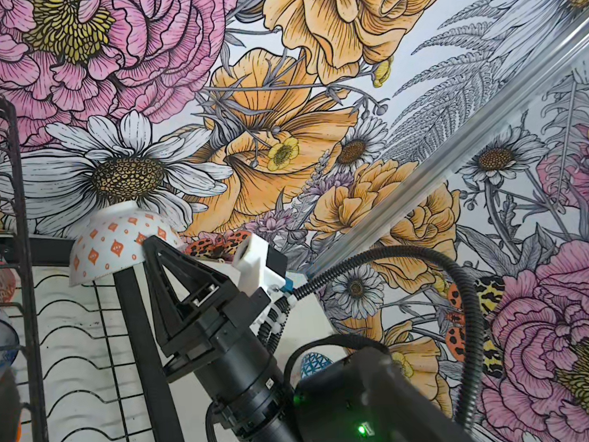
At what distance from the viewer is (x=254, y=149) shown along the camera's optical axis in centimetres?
56.4

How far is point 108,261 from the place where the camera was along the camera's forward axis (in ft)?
0.905

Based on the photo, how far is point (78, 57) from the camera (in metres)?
0.334

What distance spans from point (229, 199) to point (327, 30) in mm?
291

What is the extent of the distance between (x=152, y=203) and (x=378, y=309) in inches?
22.00

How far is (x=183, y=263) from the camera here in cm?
30.0

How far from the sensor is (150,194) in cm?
52.5

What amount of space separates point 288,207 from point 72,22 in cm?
49.1

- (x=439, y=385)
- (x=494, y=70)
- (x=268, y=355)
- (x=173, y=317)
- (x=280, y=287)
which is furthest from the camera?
(x=439, y=385)

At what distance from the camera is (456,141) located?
2.597 feet

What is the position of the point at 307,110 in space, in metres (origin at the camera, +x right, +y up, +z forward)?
(0.016, 0.160, 0.563)

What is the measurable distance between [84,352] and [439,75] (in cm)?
65.4

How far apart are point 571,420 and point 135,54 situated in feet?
2.568

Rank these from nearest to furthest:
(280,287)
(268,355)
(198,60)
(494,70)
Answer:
(268,355) → (280,287) → (198,60) → (494,70)

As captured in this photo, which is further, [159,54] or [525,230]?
[525,230]

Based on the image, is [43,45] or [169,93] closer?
[43,45]

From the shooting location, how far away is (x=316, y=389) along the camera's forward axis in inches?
10.15

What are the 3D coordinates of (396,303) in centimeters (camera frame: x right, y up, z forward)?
(19.8, -15.8, 85.6)

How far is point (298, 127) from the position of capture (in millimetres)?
579

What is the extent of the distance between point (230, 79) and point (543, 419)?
67.8cm

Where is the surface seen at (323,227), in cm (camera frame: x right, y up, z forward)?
(5.4, -1.0, 84.1)

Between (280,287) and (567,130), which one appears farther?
(567,130)

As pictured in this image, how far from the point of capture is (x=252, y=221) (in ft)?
2.290
